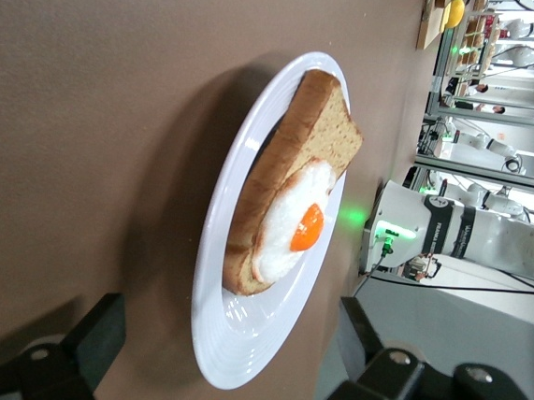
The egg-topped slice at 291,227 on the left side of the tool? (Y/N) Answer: N
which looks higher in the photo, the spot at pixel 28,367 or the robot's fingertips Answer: the robot's fingertips
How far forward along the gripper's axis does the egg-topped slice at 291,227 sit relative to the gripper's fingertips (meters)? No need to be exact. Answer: 0.06 meters
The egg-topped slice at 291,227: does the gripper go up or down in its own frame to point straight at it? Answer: up
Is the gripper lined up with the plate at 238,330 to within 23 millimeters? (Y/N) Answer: N
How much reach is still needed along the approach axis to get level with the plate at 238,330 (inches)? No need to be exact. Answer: 2 inches
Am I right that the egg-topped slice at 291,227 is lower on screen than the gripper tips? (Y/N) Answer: N
